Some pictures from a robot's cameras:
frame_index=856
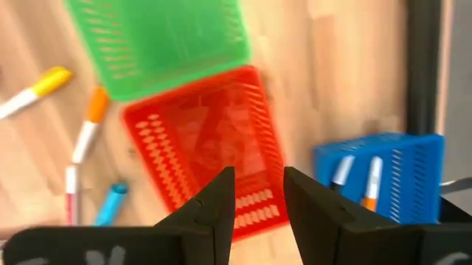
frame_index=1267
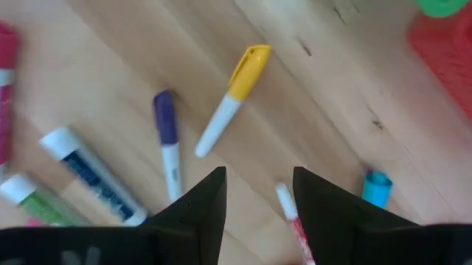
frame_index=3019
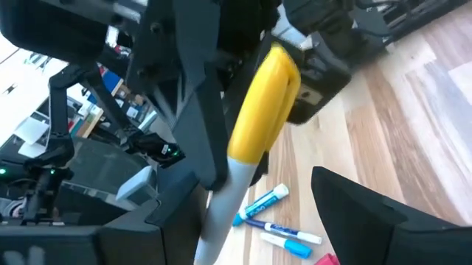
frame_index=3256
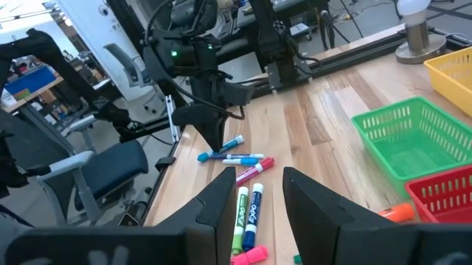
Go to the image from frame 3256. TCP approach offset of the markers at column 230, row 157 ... 389 mm.
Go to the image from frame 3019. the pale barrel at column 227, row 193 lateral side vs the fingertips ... Left.
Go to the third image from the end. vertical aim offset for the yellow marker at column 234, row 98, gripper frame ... 23 mm up.
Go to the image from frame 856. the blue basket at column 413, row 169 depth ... 248 mm.
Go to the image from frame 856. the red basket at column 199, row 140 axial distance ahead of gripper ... 138 mm.
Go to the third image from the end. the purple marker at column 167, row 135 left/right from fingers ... 58 mm to the left.
